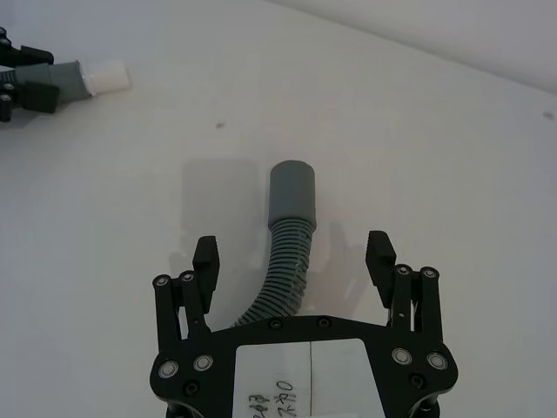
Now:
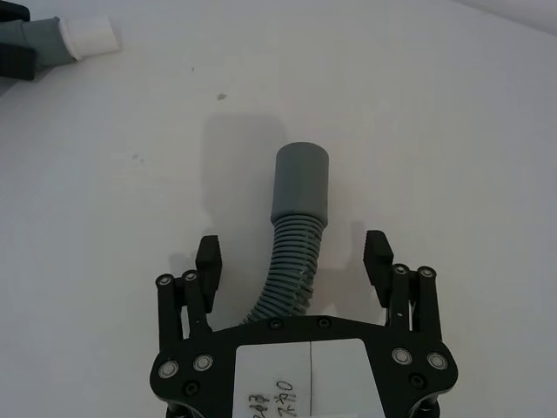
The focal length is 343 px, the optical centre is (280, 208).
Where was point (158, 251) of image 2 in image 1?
[167, 255]
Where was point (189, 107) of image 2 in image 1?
[191, 135]
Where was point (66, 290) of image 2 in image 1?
[85, 291]
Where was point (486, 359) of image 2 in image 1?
[451, 337]
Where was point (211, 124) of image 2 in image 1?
[211, 148]
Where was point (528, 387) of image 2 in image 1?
[486, 359]
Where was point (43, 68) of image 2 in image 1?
[62, 103]
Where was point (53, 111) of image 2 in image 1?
[71, 139]
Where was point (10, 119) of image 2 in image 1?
[32, 146]
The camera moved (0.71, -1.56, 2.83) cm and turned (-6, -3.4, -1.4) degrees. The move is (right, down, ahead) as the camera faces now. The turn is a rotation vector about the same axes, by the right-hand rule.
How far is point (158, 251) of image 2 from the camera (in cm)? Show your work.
Match in image 1: (167, 255)
Lens distortion: small
Without the rotation = (167, 255) rotated by (6, 3.4, 1.4) degrees = (189, 216)
Parallax in y = 216 - 251 = -35 px
Pixels from centre = 216 - 208 = 8 px
Depth = (focal length * move down - pixels from centre * move ahead) / parallax = (343 * (-1.56) - 8 * 2.83) / (-35) = (-535.08 - 22.64) / (-35) = -557.72 / (-35) = 15.9 cm
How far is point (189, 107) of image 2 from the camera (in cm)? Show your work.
Match in image 1: (191, 135)
Lens distortion: small
Without the rotation = (191, 135) rotated by (6, 3.4, 1.4) degrees = (212, 96)
Parallax in x = 212 - 189 = 23 px
Pixels from centre = 212 - 280 = -68 px
Depth = (focal length * move right - pixels from centre * move ahead) / parallax = (343 * 0.71 - (-68) * 2.83) / 23 = (243.53 - (-192.44)) / 23 = 435.97 / 23 = 19.0 cm
